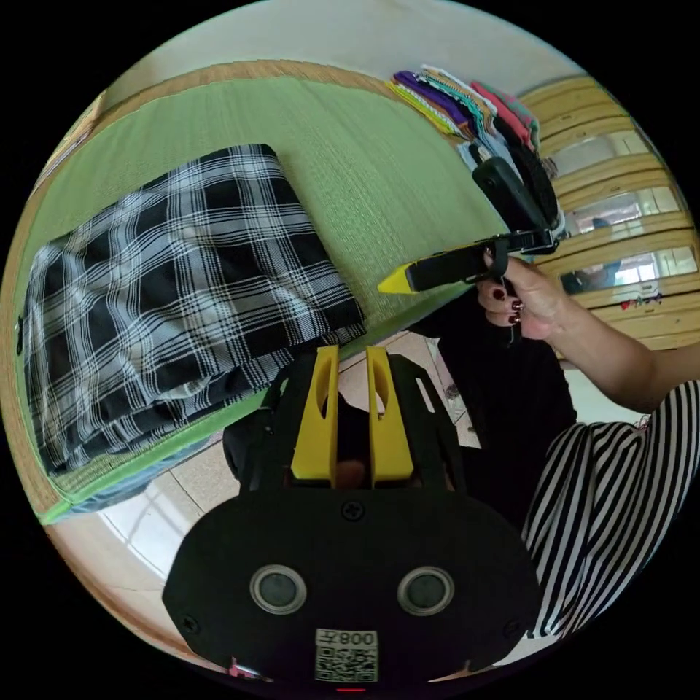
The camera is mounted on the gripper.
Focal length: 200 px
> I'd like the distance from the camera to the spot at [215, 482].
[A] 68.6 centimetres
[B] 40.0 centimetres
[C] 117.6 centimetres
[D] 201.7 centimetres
[A]
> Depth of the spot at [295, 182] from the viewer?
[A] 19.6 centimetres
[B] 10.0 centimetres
[A]
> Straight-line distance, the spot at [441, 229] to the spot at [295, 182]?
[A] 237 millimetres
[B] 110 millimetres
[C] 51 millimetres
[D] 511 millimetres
[A]
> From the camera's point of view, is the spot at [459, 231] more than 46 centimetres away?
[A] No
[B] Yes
[A]
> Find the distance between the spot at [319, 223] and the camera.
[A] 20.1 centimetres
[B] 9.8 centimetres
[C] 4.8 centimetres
[A]
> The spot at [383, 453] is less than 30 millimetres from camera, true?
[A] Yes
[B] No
[B]
